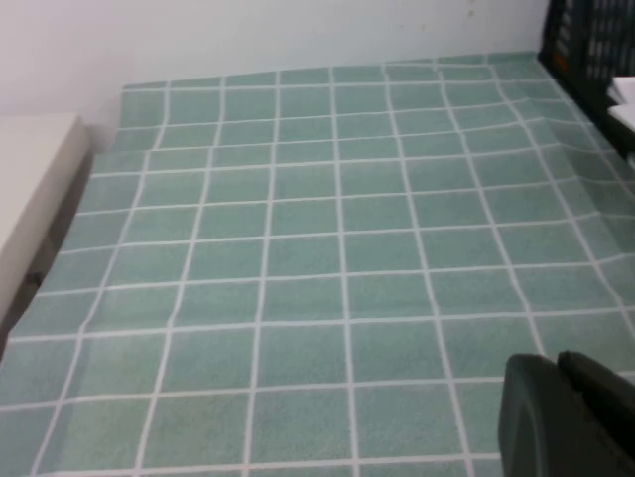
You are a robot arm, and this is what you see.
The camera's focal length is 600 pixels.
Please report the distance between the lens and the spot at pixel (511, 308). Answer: It's 34.2 centimeters away.
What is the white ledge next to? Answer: The green checked surface.
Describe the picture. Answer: A green surface with a white grid pattern fills most of the view, with a white ledge on the left, a dark object and something white at the upper right, and dark gripper fingers at the lower right.
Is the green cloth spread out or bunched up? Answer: The green cloth is spread out flat.
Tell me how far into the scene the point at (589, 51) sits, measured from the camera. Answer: It's about 50.8 centimeters away.
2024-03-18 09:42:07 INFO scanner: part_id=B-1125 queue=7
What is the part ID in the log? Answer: The part ID is B-1125.
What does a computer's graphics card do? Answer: It renders the images that are shown on the display.
